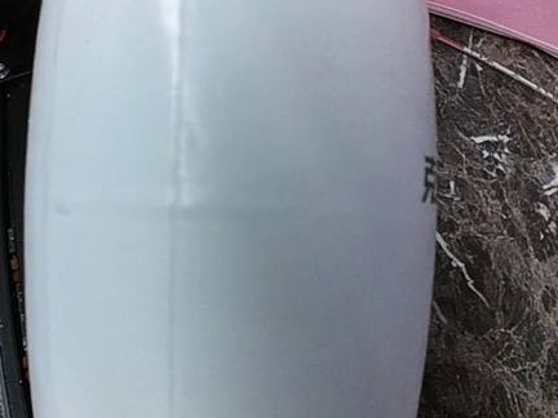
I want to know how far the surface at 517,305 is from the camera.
268 millimeters
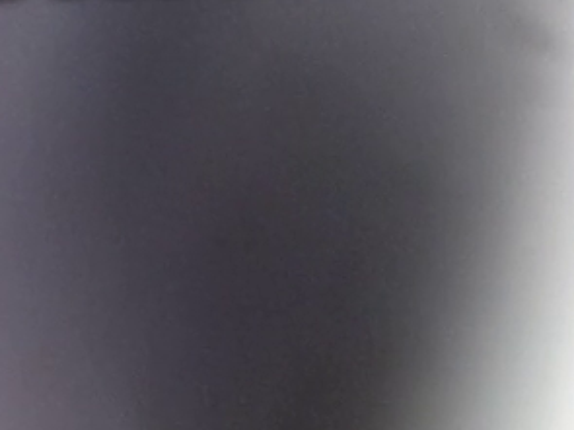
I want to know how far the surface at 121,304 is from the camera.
38 millimeters
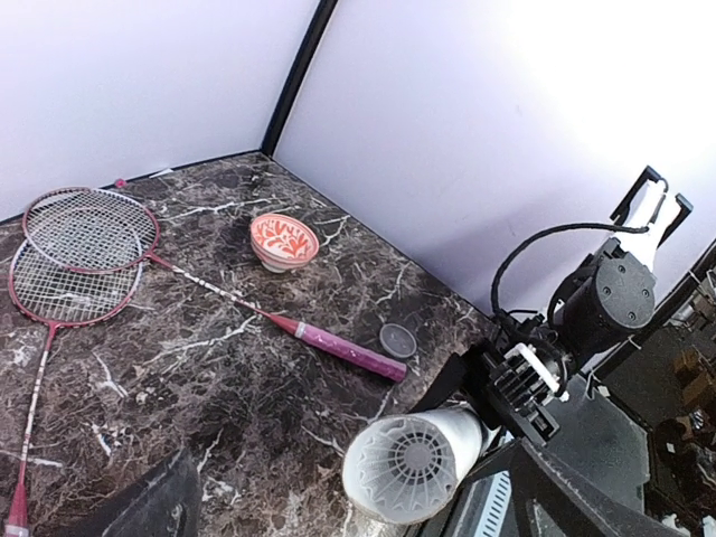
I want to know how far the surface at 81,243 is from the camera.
472 millimeters
